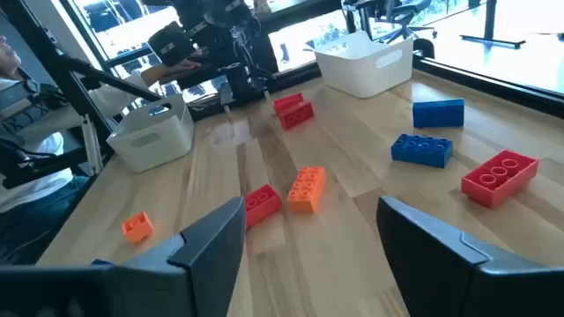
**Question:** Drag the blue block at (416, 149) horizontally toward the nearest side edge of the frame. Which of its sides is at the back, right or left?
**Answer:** Left

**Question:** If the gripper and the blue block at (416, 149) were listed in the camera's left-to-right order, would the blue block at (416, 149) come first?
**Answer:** No

